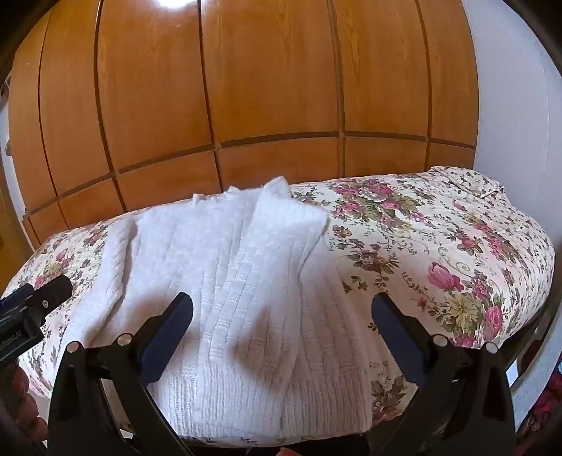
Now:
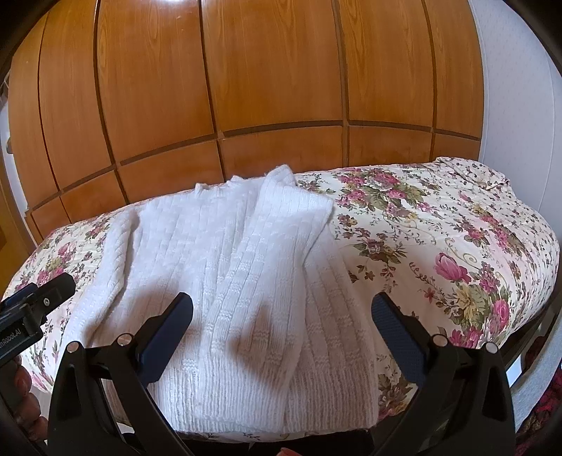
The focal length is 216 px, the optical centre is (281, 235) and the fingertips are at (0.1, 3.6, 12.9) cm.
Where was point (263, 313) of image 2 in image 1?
[259, 322]
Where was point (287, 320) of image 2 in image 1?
[282, 329]
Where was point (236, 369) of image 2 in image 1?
[234, 375]
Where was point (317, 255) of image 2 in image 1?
[311, 266]
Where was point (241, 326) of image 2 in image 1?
[238, 334]
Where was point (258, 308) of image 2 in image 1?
[255, 317]
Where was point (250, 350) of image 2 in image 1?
[247, 358]
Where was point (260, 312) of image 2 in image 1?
[257, 321]
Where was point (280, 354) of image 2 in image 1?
[276, 361]
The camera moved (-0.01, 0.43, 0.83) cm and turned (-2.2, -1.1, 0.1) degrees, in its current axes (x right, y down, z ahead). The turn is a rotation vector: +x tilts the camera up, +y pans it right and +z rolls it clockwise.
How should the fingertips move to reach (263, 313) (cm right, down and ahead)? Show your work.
In image 1: (259, 322)
Lens distortion: small
Corrected for the turn = (259, 322) rotated by (2.2, 1.1, -0.1) degrees = (264, 312)
Shift in x = 264 - 263 = 1 px, too small to triangulate
Estimated depth ≈ 20.1 cm
Right of the camera ≈ -1.7 cm
Down from the camera ≈ 7.6 cm
Offset = (right, down, depth) - fingertips = (-1.7, 7.6, 20.1) - (0.1, 3.6, 12.9) = (-1.8, 4.0, 7.2) cm
Would closing now pinch that exact spot? no
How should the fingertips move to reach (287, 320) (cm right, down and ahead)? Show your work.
In image 1: (282, 329)
Lens distortion: small
Corrected for the turn = (282, 329) rotated by (2.2, 1.1, -0.1) degrees = (286, 319)
Shift in x = 286 - 287 = -1 px, too small to triangulate
Estimated depth ≈ 19.8 cm
Right of the camera ≈ 0.6 cm
Down from the camera ≈ 8.2 cm
Offset = (right, down, depth) - fingertips = (0.6, 8.2, 19.8) - (0.1, 3.6, 12.9) = (0.5, 4.6, 6.9) cm
Would closing now pinch that exact spot? no
